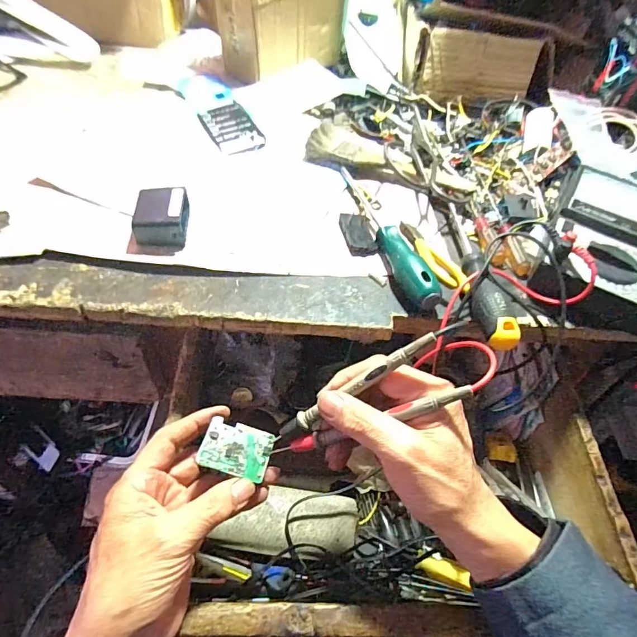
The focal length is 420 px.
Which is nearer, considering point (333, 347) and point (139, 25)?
point (333, 347)

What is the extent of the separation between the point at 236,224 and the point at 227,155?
0.12 meters

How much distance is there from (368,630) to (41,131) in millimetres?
574

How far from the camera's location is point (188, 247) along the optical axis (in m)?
0.37

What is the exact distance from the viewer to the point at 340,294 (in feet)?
1.18

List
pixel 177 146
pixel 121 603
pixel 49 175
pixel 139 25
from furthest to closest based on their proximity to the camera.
pixel 139 25
pixel 177 146
pixel 49 175
pixel 121 603

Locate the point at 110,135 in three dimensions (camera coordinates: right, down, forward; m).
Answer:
(-0.235, -0.207, 0.475)

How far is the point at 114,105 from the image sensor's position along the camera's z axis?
1.688 feet

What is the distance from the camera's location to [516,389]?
452 millimetres

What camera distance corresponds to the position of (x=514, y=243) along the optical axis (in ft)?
1.33

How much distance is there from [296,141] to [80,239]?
0.26 meters

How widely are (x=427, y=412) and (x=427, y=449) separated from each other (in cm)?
2.3

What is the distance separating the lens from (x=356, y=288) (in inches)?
14.43

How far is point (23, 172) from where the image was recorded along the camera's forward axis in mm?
420

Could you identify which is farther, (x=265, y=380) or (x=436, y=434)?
(x=265, y=380)

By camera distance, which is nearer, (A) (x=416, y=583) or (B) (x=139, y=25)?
(A) (x=416, y=583)

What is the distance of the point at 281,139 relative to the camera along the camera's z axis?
0.49 metres

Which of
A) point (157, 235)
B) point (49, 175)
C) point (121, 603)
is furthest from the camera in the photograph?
point (49, 175)

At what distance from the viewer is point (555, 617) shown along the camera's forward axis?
24.6 centimetres

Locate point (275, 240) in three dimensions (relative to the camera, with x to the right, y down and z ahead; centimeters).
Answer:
(-4.0, -7.3, 39.5)

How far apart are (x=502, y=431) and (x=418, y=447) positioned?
26.1 cm

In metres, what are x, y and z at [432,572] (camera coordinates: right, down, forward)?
(0.104, 0.231, 0.383)

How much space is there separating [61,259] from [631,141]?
640 millimetres
